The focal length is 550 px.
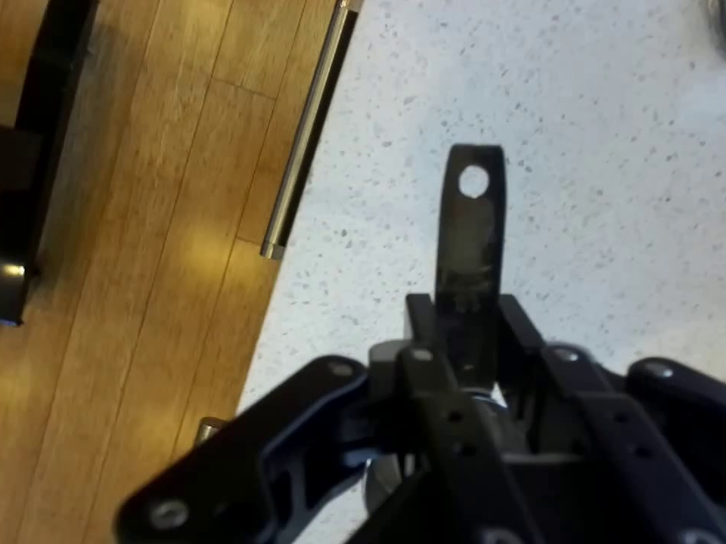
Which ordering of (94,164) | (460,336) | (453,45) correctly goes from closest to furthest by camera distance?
(460,336), (453,45), (94,164)

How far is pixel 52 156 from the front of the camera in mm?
1029

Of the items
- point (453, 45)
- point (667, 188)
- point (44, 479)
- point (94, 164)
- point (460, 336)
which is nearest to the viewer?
point (460, 336)

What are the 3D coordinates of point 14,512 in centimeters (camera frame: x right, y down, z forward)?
(-79.3, 54.9, 125.7)

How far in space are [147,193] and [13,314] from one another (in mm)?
349

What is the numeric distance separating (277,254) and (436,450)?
0.905 ft

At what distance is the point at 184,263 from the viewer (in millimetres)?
1210

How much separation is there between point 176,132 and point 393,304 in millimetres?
1015

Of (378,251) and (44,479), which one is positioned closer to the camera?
(378,251)

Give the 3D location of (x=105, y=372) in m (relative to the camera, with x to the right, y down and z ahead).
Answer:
(-0.573, 0.223, 1.230)

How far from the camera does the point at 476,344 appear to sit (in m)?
0.159

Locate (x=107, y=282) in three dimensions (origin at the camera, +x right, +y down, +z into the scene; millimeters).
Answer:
(-555, 24, 1202)

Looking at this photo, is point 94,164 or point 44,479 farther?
point 44,479

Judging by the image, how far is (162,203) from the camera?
3.896ft

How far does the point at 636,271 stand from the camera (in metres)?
0.303

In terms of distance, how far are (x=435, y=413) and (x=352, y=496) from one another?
0.231 m

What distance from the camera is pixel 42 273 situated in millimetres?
1186

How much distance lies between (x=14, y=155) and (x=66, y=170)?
0.244 metres

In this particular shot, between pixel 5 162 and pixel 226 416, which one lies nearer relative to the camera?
pixel 5 162

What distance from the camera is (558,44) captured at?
0.283 meters

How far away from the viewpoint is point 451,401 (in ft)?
0.335

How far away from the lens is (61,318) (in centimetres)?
120.4

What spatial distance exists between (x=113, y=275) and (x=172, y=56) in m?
0.480
